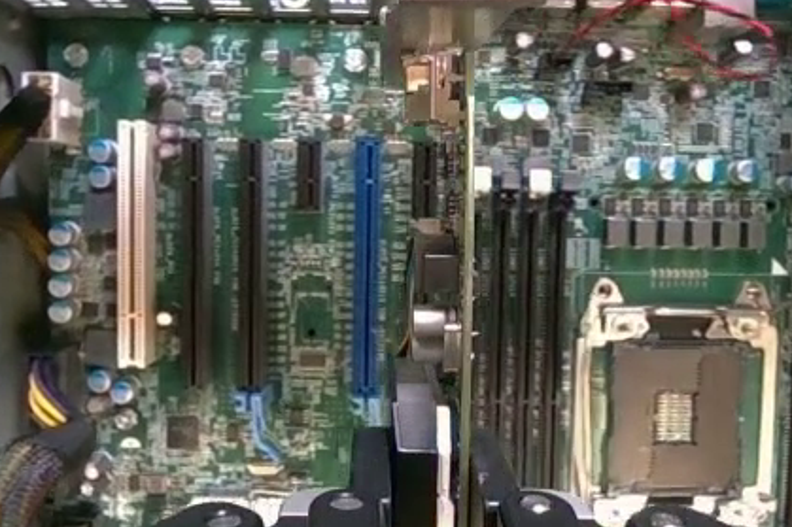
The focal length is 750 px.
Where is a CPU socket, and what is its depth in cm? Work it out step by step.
Position in the image: (675, 408)
Edges: (573, 400), (775, 405)
Apparent size = sqrt((775 - 573)^2 + (405 - 400)^2) = 202 px
Physical size ≈ 7.7 cm
Depth = focal length * physical size / apparent size = 750 * 7.7 / 202 = 28.6 cm
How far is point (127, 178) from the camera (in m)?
0.257
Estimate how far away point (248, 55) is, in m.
0.269
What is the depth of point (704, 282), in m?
0.274
